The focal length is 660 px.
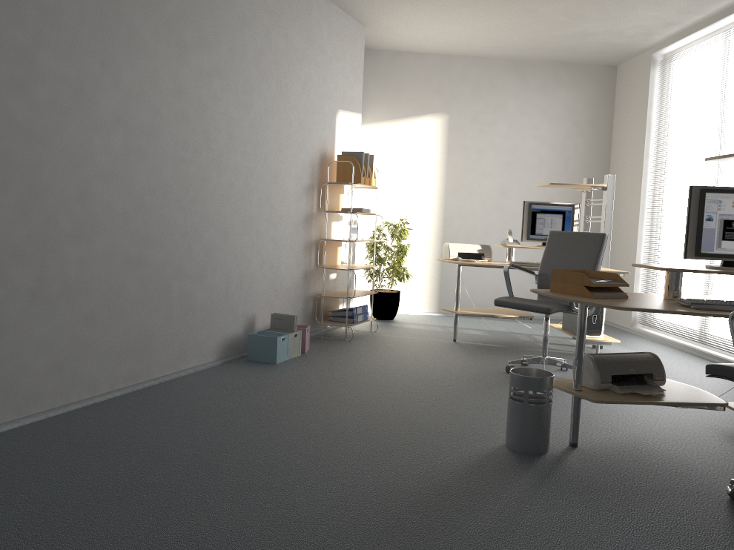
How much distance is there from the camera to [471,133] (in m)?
7.56

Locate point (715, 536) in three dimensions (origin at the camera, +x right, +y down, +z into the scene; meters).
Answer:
(1.23, 0.92, 2.31)

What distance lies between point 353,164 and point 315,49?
3.37 ft

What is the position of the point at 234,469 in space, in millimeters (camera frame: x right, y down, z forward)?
(-548, 806, 2729)

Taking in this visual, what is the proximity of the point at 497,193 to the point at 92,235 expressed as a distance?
16.9 ft

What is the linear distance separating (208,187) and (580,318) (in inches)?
101

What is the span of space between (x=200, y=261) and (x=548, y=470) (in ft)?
8.57

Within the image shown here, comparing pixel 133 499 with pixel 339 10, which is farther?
pixel 339 10

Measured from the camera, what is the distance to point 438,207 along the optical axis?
7604 mm

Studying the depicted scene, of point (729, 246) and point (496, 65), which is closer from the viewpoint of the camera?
point (729, 246)

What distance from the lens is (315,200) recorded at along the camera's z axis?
5863mm

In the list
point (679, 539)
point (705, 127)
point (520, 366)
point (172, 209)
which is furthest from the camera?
point (705, 127)

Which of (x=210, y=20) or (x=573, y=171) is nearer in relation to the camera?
(x=210, y=20)

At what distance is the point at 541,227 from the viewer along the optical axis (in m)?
6.06

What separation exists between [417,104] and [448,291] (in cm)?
218

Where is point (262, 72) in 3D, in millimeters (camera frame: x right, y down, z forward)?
(-784, -1515, 4911)

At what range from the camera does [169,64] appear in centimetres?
397

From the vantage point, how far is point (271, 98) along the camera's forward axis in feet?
16.6

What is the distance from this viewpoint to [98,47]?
3454 millimetres

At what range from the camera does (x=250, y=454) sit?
2.92m

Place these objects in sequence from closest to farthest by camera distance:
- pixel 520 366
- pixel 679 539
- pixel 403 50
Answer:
pixel 679 539 → pixel 520 366 → pixel 403 50

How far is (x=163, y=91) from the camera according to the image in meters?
3.94

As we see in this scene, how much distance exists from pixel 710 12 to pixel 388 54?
10.7 ft
